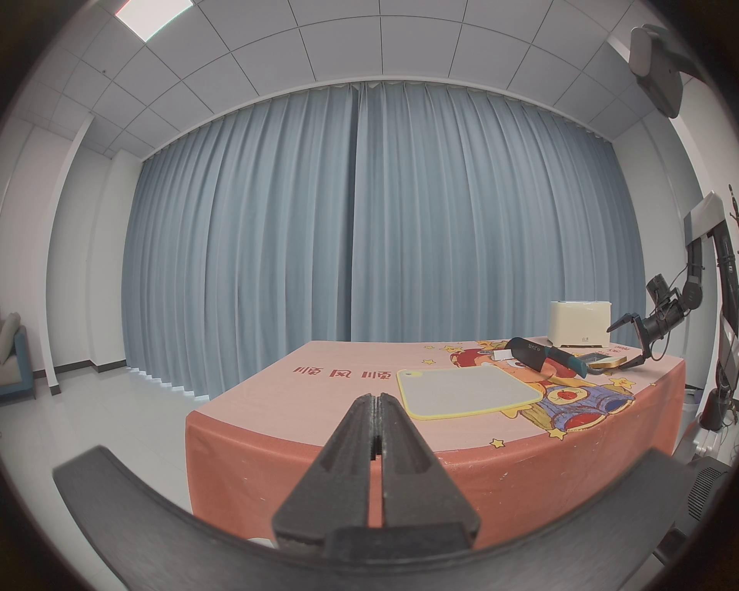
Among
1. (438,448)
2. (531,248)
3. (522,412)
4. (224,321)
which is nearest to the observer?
(438,448)

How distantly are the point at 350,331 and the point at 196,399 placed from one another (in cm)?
135.1

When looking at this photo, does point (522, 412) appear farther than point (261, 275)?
No

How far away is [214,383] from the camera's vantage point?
4.064 feet

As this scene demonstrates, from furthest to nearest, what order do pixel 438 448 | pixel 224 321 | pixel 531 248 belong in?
pixel 224 321
pixel 531 248
pixel 438 448

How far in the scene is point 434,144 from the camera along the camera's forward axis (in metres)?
1.202

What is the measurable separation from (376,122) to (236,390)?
1804 mm

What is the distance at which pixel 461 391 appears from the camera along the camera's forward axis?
32.6 centimetres

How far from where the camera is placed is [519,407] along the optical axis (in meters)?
0.247

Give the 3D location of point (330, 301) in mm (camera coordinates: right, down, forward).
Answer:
(-235, 40, 1208)

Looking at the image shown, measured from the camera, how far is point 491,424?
8.66 inches

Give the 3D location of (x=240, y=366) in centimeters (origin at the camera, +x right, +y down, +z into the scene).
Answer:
(-91.3, 51.5, 123.6)

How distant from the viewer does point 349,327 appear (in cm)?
121.4

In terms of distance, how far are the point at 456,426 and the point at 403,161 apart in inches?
58.34

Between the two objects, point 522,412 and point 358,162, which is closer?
point 522,412

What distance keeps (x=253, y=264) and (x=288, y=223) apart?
0.378 meters

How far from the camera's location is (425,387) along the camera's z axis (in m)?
0.357

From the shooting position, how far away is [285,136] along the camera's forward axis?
4.276ft

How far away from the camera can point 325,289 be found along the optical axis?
1.223m

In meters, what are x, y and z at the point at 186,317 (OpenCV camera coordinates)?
(-1.528, 0.187, 1.308)

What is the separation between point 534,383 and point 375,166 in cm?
145.6

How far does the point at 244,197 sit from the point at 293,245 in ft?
2.031

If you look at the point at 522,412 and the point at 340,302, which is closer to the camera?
the point at 522,412
